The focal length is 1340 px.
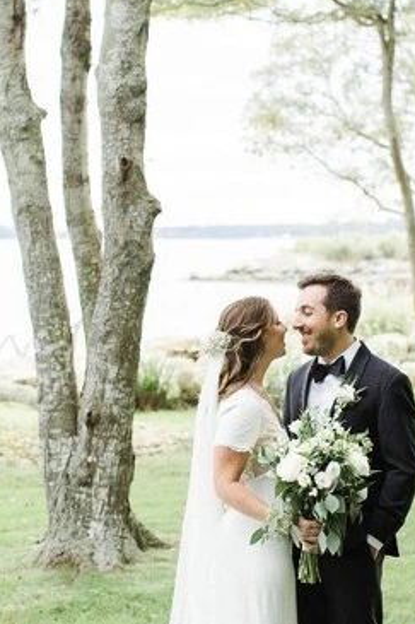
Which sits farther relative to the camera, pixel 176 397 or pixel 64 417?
pixel 176 397

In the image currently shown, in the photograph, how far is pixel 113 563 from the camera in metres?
9.16

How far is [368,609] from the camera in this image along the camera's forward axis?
500 centimetres

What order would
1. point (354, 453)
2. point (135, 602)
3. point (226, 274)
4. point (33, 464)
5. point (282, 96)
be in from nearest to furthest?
point (354, 453)
point (135, 602)
point (33, 464)
point (282, 96)
point (226, 274)

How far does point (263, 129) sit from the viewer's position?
89.6 feet

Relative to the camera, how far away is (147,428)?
17.8m

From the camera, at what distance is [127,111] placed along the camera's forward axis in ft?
29.4

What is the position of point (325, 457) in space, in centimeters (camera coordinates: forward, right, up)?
(469, 42, -51)

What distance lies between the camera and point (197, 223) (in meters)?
47.8

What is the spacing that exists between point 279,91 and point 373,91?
2004 mm

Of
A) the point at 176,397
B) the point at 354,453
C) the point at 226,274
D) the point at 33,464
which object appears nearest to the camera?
the point at 354,453

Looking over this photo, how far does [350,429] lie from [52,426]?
4.70 meters

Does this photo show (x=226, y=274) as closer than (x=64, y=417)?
No

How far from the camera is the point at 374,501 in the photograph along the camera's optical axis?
4.96m

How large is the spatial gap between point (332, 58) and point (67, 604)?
20.2m

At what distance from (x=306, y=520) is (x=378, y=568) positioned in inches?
19.6

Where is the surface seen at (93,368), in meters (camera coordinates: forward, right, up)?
(9.16, -0.78, -0.39)

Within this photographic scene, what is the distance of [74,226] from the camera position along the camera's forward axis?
1025cm

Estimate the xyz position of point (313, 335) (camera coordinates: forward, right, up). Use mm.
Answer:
(4979, 395, -89)

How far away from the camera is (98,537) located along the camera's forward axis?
30.3 feet

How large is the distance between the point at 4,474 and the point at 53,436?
5122mm

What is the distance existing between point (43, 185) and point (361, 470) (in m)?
5.30

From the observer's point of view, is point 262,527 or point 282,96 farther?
point 282,96
